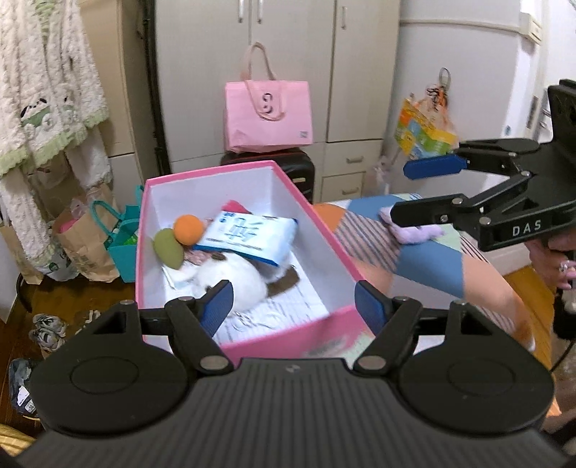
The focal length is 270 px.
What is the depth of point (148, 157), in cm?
113.7
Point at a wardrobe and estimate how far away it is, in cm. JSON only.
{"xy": [295, 54], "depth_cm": 91.3}
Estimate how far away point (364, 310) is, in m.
0.130
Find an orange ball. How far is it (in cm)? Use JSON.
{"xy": [188, 229], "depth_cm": 32.5}
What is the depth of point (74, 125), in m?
0.655
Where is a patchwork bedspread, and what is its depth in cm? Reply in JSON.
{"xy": [425, 263], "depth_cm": 40.4}
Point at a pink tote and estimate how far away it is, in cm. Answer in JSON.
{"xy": [268, 112], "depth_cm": 91.8}
